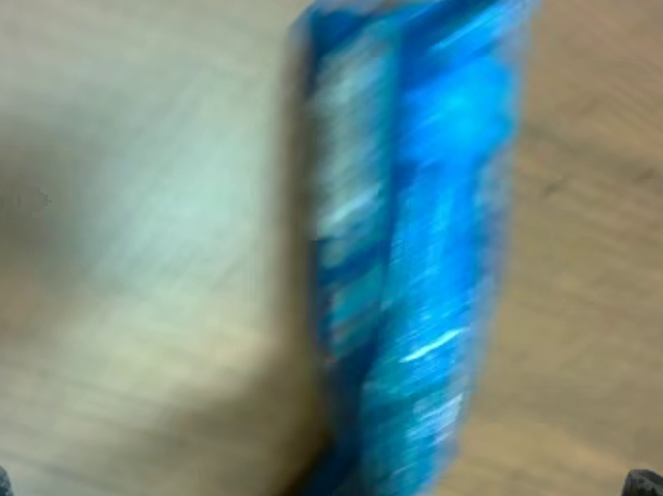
Q: Can you tell how far the point at [155, 466] is from the camera? Round it. Say it as you would aloud.
A: seventeen centimetres
Q: From the camera, how far is the point at [146, 88]? Round it. Say it as you would aloud.
A: seventeen centimetres
Q: Now find how far the point at [146, 88] is from the point at [201, 292]. Round it. Say it as you would aloud.
A: six centimetres
Q: Distance of the point at [201, 292] from the lens? Round it. Say it as you would aloud.
A: seventeen centimetres
Q: Camera distance of the point at [213, 292]? Round it. Say it as you would aloud.
A: seventeen centimetres
Q: Work out how far the point at [35, 374] is from the camera's viewpoint. Round it. Say it as you would aloud.
A: sixteen centimetres
